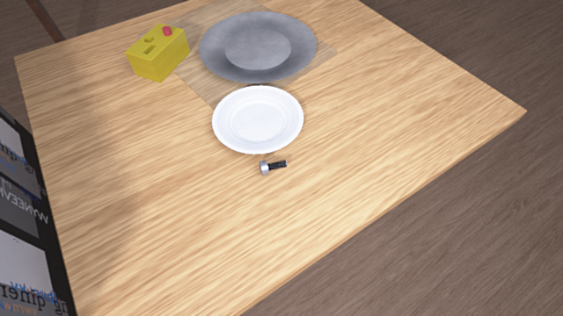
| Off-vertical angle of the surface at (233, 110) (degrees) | 66 |
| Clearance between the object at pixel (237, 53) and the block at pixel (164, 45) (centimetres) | 2.1 |
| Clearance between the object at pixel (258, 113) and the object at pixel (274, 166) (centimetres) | 1.2 |
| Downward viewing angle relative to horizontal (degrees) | 55 |
